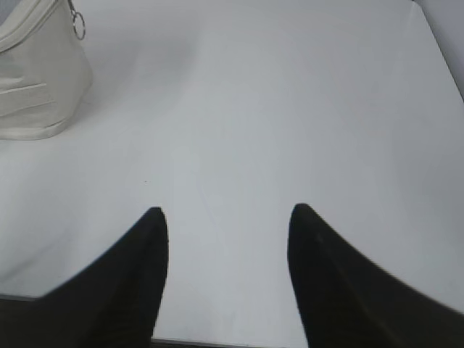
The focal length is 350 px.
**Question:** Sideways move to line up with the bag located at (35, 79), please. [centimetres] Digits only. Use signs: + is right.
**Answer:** -19.1

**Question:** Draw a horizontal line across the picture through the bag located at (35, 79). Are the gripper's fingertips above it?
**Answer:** no

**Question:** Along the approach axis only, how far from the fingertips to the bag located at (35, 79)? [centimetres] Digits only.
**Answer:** 27.0

